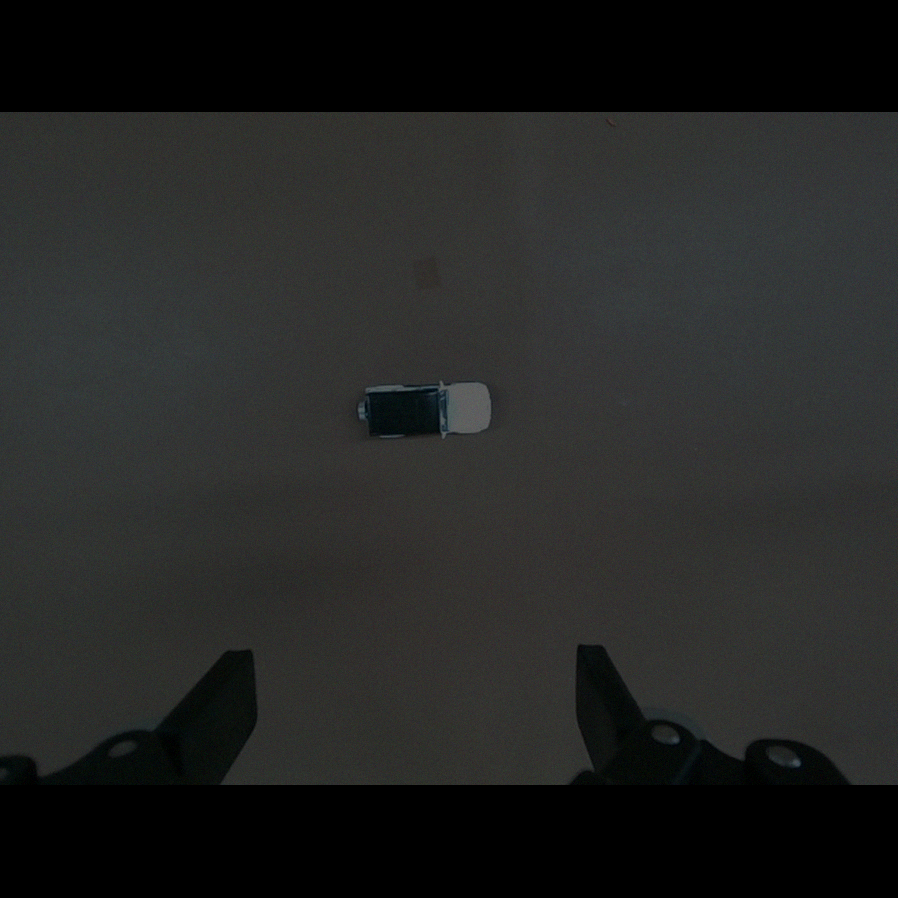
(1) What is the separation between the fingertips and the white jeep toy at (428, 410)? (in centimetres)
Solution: 39.5 cm
